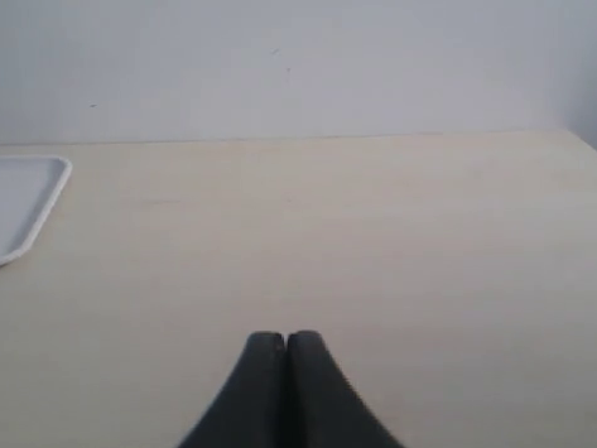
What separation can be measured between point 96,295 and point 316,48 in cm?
35.7

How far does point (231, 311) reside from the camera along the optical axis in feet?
1.457

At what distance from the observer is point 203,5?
62.2 cm

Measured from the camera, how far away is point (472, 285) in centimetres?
48.1

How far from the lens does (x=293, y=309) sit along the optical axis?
0.448 metres

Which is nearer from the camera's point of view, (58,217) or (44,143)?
(58,217)

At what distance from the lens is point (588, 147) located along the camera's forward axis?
71.3 cm

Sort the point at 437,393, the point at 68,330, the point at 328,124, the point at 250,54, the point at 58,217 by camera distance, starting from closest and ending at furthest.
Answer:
1. the point at 437,393
2. the point at 68,330
3. the point at 58,217
4. the point at 250,54
5. the point at 328,124

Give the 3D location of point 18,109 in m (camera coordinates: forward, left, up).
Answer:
(0.657, 0.299, 0.123)

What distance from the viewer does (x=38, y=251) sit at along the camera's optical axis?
49.7 centimetres

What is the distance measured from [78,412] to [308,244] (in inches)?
8.96

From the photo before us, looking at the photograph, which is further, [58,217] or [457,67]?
[457,67]

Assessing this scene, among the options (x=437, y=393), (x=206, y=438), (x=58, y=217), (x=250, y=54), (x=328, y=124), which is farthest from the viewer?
(x=328, y=124)

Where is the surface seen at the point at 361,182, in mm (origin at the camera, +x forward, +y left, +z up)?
(621, -63, 42)

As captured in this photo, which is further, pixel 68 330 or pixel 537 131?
pixel 537 131

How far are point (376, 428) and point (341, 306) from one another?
0.370 meters

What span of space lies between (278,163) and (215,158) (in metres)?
0.068

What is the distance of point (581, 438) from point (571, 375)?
2.00 inches

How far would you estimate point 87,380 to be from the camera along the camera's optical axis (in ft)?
1.257

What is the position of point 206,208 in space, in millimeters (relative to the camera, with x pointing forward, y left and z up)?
(565, 84, 14)

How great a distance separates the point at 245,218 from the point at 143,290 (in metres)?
0.127

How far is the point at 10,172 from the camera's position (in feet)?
2.001

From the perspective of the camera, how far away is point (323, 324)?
435 millimetres
